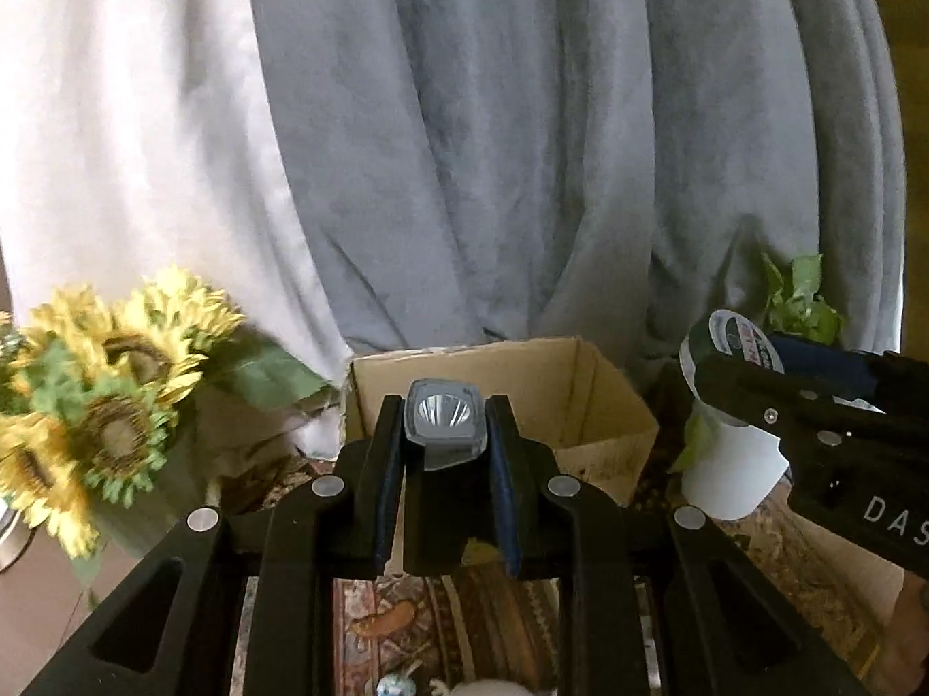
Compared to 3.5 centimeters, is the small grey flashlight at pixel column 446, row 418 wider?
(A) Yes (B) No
(B) No

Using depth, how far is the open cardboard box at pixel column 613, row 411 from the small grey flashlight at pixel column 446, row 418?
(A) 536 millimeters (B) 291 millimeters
(B) 291 millimeters

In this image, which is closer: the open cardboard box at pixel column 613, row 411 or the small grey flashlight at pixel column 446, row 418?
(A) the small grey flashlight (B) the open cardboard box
(A) the small grey flashlight

